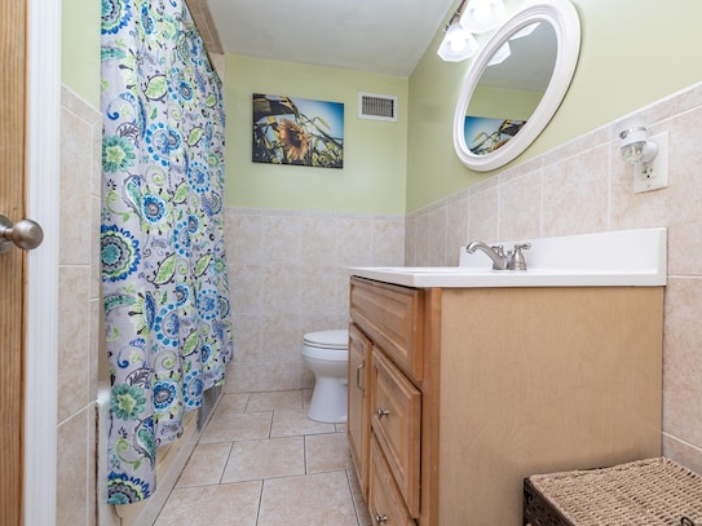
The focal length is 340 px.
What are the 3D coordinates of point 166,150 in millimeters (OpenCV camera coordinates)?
(-594, -365, 1143)

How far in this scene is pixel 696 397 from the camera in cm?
59

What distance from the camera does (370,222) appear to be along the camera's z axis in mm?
2355

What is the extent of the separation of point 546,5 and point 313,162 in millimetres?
1545

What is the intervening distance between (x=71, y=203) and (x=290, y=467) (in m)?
1.24

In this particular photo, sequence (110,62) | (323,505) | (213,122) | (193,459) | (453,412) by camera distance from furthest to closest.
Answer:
(213,122), (193,459), (323,505), (110,62), (453,412)

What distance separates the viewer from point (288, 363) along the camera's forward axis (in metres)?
2.28

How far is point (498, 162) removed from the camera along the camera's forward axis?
48.4 inches

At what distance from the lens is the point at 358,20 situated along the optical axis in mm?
1837

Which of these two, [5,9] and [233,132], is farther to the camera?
[233,132]

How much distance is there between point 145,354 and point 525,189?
1.25m

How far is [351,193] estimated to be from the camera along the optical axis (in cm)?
234

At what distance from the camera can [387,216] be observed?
7.80ft

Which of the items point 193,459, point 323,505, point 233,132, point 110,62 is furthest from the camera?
point 233,132

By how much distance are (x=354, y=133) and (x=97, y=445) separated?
6.83 ft

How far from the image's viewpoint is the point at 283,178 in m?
2.27

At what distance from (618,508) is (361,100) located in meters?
2.40

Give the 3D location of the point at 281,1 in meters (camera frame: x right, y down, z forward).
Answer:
(-0.35, -1.34, 1.77)

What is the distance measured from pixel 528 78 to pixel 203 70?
148cm

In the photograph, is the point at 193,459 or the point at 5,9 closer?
the point at 5,9

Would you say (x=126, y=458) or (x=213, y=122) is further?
(x=213, y=122)

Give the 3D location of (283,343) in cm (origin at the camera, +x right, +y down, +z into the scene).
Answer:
(-44, 53, 228)

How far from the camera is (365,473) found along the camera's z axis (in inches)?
40.0
